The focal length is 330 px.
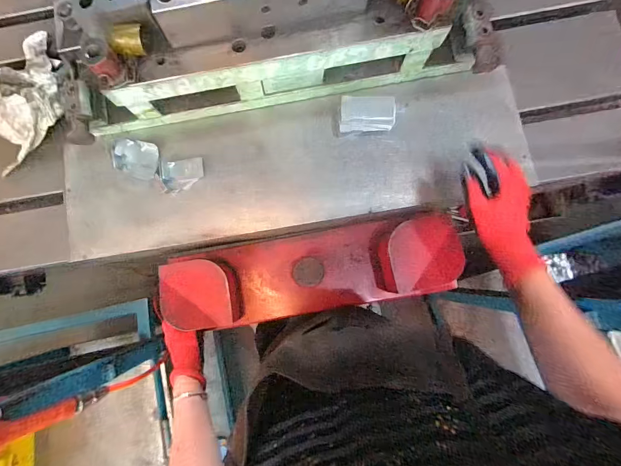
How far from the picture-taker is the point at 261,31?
1.476ft

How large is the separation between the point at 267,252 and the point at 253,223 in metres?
0.10

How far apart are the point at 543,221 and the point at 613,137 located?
291 mm

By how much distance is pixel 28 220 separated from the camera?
2.052 feet

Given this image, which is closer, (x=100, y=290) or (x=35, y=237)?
(x=35, y=237)

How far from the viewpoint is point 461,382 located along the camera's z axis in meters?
0.27

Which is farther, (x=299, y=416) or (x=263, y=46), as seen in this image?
(x=263, y=46)

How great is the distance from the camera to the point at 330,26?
46.2cm

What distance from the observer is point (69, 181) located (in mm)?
563

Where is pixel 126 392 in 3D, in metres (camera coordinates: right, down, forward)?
(-0.420, 0.361, 0.737)

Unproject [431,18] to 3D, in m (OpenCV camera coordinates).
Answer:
(0.158, -0.286, 0.444)

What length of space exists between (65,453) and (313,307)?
2.233 feet

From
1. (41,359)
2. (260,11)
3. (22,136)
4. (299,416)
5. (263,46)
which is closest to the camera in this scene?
(299,416)

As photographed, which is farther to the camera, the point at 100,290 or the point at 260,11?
the point at 100,290

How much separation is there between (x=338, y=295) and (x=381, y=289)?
0.08 metres

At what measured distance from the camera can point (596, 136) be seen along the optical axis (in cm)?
66.8

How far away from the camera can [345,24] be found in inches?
18.34

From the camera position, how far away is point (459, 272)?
57.7 centimetres

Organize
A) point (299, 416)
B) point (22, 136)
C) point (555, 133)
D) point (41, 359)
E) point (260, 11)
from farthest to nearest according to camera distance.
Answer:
point (41, 359) > point (555, 133) > point (22, 136) > point (260, 11) > point (299, 416)

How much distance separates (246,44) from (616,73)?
2.261 ft

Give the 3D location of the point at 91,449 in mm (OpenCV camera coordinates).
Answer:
(-512, 501, 756)

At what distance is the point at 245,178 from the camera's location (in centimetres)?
58.0

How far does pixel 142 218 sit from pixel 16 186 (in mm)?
310
